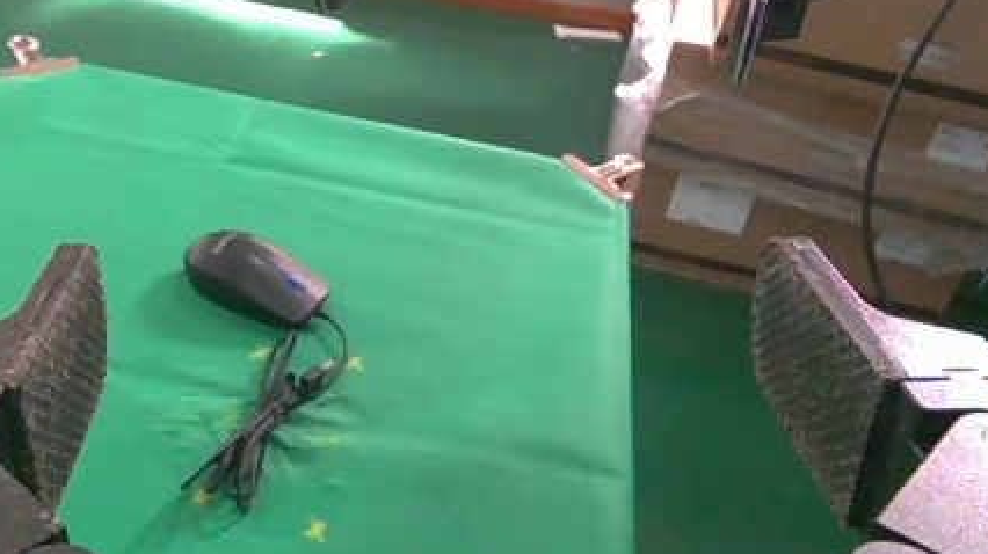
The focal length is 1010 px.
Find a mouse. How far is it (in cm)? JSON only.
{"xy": [256, 274], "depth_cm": 70.0}
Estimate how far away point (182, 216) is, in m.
0.803
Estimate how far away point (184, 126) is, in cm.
91.8
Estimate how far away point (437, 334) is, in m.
0.708
